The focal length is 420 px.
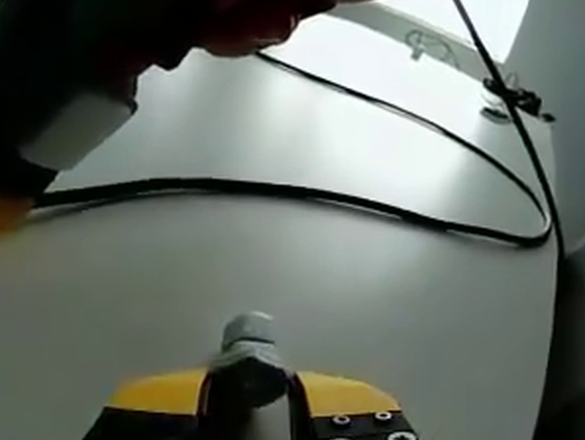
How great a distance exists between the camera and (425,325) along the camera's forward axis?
7.52 inches

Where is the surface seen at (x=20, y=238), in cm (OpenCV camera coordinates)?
(-11.1, 1.0, 14.4)

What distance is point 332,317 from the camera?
0.176 meters

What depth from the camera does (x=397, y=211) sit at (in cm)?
27.2

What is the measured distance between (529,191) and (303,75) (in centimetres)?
32.9

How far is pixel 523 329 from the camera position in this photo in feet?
0.701

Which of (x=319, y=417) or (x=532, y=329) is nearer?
(x=319, y=417)

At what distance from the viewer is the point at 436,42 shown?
2276mm

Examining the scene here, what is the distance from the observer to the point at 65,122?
96 mm

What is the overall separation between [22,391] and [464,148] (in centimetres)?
53.1

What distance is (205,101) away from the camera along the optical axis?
33.4cm

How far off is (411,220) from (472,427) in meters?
0.155

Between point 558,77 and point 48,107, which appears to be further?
point 558,77

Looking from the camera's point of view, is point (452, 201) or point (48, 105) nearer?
point (48, 105)

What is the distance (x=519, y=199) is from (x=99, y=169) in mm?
419

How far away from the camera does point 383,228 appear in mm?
255

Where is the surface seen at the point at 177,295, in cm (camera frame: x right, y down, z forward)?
(-4.4, 3.0, 15.5)
